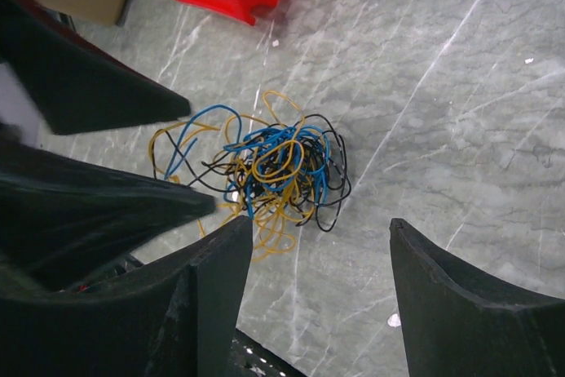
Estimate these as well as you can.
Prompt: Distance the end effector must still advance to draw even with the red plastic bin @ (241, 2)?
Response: 8.0 inches

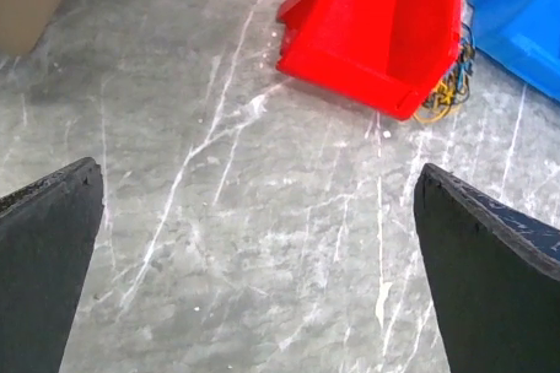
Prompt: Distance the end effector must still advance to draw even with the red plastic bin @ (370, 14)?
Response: 10.9 inches

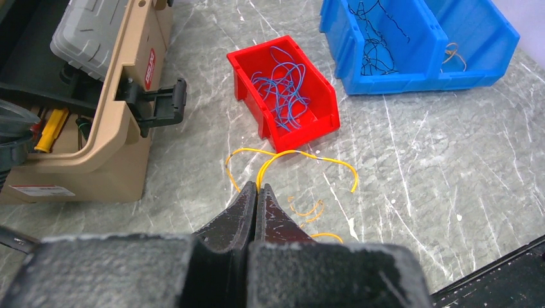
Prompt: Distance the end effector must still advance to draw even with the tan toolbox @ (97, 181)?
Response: 3.6 inches

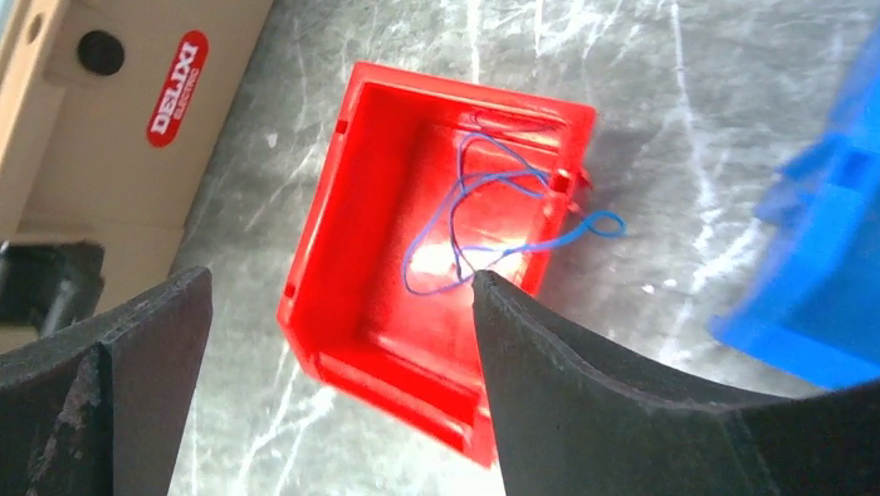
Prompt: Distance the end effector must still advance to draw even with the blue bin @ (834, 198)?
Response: 1.0 inches

